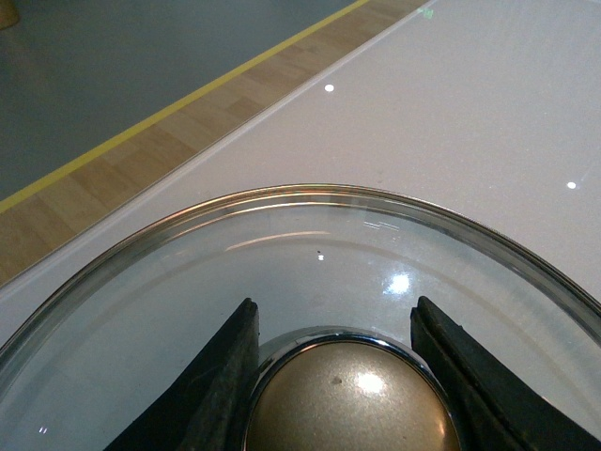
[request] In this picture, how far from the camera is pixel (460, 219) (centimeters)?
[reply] 16.7cm
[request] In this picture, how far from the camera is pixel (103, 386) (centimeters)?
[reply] 14.7cm
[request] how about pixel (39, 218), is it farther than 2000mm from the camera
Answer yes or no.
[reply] No
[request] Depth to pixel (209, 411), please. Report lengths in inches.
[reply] 2.4in
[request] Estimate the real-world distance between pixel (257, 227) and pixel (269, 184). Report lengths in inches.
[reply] 1.9in
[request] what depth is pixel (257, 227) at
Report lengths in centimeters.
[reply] 18.0cm
